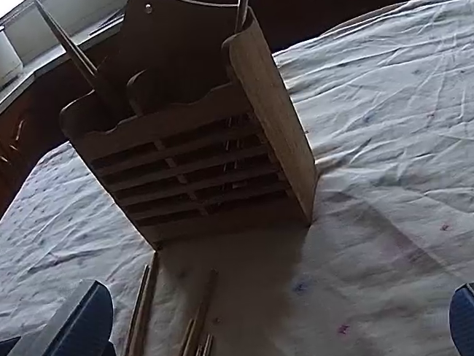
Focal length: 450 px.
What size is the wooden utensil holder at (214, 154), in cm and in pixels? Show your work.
Actual size ≈ 18.8 cm
Edge pixels: (128, 0), (226, 231)
Size in pixels = sqrt((226 - 128)^2 + (231 - 0)^2) = 251 px
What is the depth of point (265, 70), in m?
0.294
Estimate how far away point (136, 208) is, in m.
0.338
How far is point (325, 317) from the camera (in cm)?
24.2
